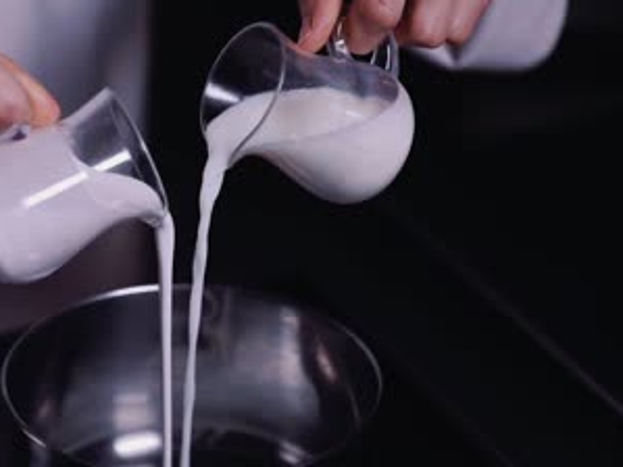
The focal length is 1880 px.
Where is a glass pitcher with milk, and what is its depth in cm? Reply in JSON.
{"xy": [309, 113], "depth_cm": 86.6}
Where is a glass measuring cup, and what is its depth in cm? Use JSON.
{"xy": [57, 190], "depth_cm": 79.3}
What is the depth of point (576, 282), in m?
1.114
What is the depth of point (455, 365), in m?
0.959
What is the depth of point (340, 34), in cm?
92.1
